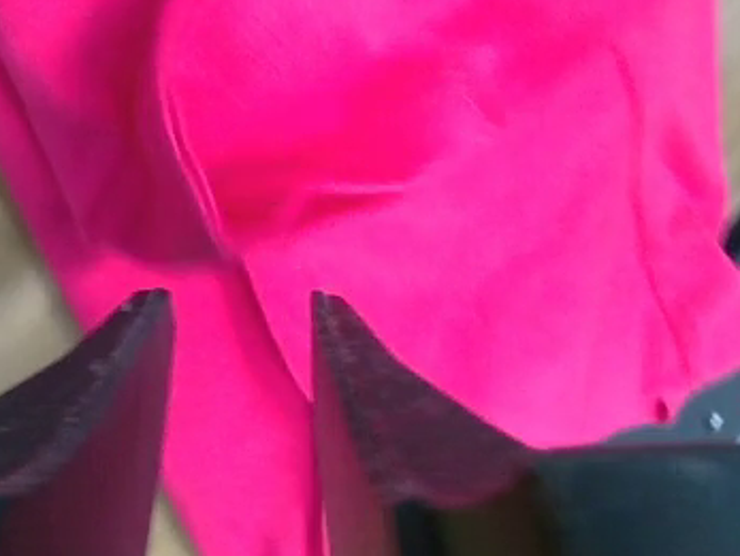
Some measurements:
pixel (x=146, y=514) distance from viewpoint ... 11.7 centimeters.
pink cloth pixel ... (x=438, y=11)
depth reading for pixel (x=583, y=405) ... 32.4 centimeters.
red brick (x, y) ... No red brick in view.
